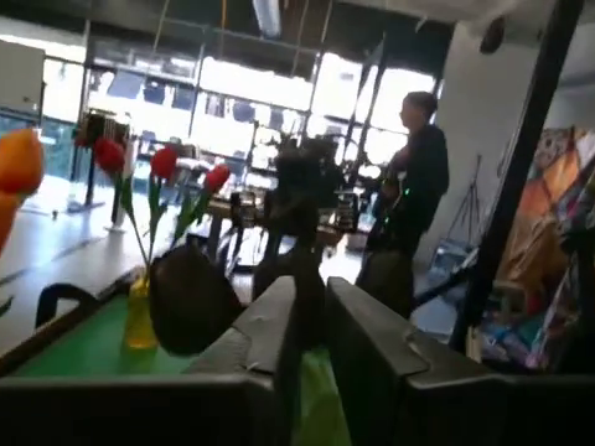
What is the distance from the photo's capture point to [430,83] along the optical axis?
4532 millimetres

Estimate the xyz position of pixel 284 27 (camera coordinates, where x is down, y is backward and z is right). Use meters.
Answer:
(-2.116, -4.355, -0.147)

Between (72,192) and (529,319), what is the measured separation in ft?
14.840

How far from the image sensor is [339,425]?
1.903 feet

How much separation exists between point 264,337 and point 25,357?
622 mm

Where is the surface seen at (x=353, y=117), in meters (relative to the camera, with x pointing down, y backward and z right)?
(-1.186, -4.553, 0.624)

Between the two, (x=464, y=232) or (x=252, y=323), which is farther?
(x=464, y=232)

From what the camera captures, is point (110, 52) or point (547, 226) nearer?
point (547, 226)

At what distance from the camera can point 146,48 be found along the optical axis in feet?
14.053

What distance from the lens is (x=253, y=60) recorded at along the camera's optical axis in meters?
4.398

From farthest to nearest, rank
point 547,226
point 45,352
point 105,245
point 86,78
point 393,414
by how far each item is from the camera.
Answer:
point 86,78 > point 105,245 > point 547,226 > point 45,352 > point 393,414

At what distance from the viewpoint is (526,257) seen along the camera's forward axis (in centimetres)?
264.6

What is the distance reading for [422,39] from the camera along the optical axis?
450.7 cm

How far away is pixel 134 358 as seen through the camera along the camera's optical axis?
0.609 m

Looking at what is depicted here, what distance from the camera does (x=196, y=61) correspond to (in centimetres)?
434.5

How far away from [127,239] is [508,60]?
4.322 metres

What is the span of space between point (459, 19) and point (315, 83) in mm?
1576
